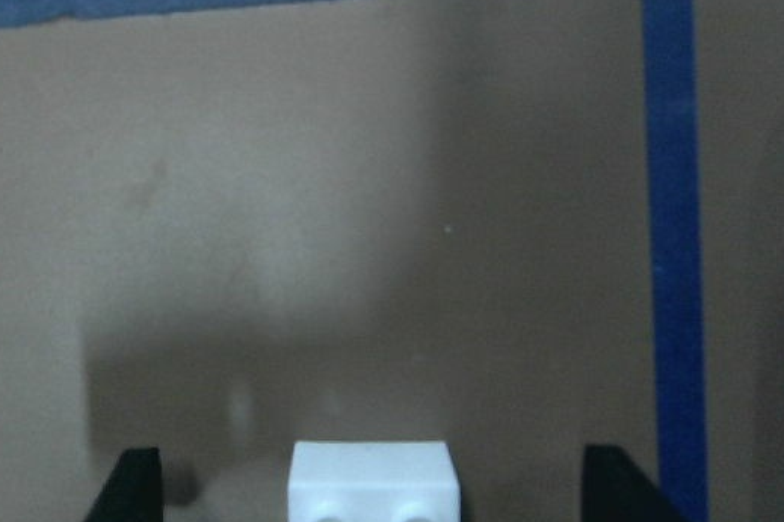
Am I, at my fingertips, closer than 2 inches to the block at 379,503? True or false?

true

